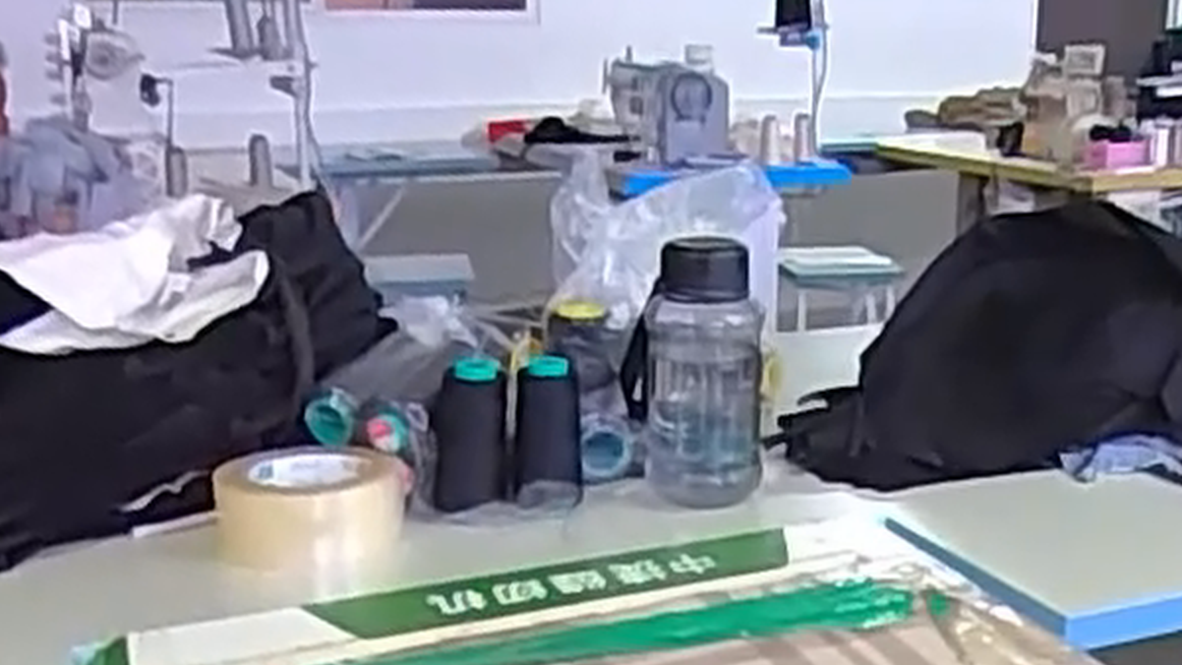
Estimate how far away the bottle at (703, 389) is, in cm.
111.3
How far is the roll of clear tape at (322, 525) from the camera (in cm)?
101.7
